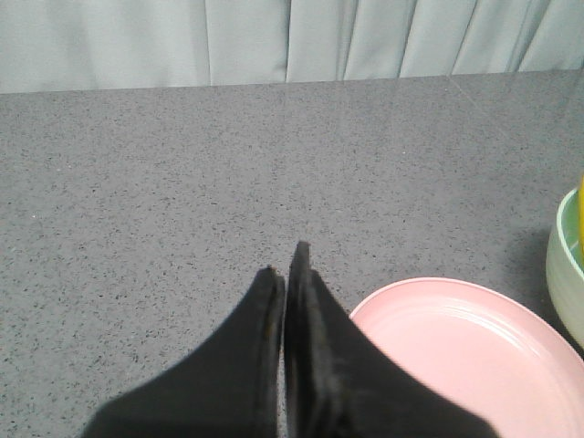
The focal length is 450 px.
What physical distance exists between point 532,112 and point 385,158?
0.277m

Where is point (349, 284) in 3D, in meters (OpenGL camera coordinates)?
(0.053, -0.079, -0.416)

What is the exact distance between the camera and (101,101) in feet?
2.050

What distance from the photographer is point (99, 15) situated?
0.584 m

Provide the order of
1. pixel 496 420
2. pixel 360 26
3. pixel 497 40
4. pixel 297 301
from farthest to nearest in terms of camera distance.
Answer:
pixel 497 40 → pixel 360 26 → pixel 496 420 → pixel 297 301

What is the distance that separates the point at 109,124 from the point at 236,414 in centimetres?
59.3

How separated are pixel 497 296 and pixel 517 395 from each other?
7.8 cm

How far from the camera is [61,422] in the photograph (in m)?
0.313

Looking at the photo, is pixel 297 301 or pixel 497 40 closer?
pixel 297 301

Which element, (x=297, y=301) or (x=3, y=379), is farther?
(x=3, y=379)

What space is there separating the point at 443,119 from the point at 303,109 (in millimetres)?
203

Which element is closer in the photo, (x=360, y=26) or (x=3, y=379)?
(x=3, y=379)

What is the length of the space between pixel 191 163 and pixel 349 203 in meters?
0.193

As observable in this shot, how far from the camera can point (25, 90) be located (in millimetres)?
625

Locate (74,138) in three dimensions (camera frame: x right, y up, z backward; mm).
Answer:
(-271, 75, -558)

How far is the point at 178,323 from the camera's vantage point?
376mm

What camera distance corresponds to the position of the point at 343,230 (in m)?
0.468

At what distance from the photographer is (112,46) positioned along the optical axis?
0.614 metres

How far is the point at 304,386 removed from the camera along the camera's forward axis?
79 mm

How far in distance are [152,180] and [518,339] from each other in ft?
1.296

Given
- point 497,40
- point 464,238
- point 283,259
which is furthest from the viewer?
point 497,40

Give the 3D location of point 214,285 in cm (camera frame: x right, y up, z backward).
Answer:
(-7.1, -7.8, -40.7)

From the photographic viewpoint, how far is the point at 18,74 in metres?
0.608
